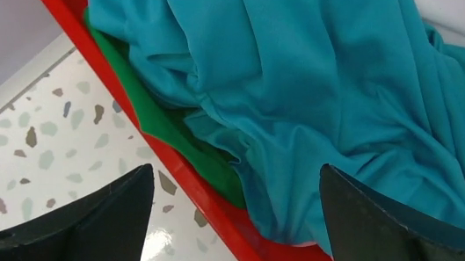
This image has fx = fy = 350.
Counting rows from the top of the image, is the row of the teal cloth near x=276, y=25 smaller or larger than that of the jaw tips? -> smaller
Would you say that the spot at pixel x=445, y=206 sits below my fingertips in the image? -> yes
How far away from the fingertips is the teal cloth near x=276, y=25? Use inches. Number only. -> 4
